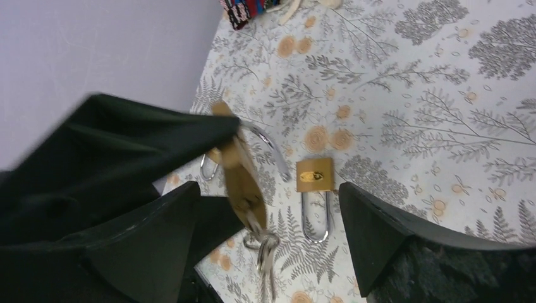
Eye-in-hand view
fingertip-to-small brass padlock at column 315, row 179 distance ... 236 millimeters
